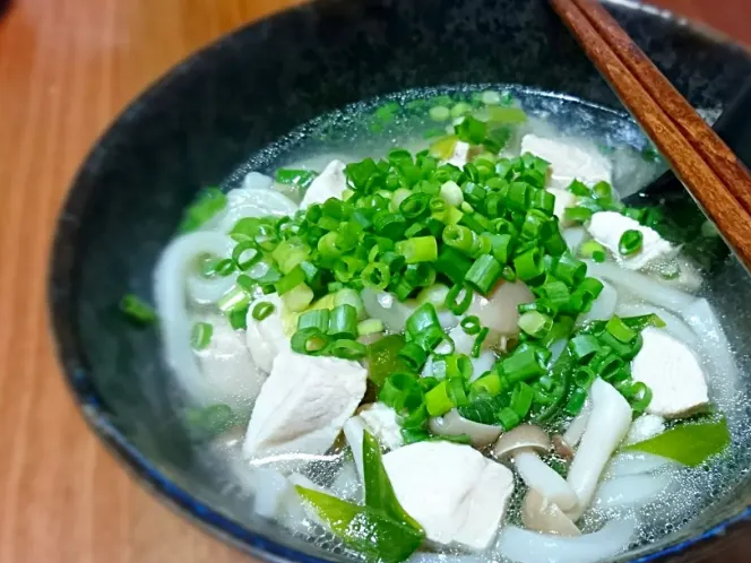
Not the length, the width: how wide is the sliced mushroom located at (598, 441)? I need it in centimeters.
0.8 cm

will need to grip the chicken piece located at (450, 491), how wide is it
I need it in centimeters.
2.7 cm

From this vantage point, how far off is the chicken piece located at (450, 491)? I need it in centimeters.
21.3 cm

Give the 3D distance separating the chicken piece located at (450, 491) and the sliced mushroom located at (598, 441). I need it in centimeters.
3.6 cm

